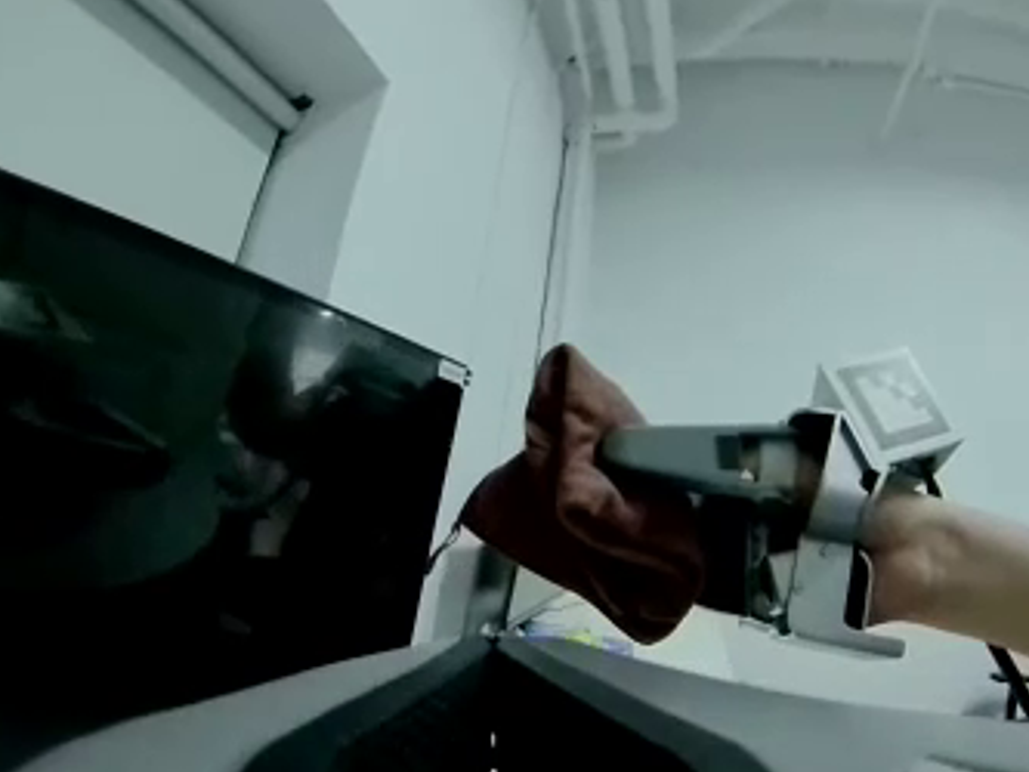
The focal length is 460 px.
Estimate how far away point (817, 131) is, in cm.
177.9
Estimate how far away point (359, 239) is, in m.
0.690
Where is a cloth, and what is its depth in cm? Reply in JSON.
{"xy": [610, 545], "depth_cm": 23.5}
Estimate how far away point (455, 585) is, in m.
1.117
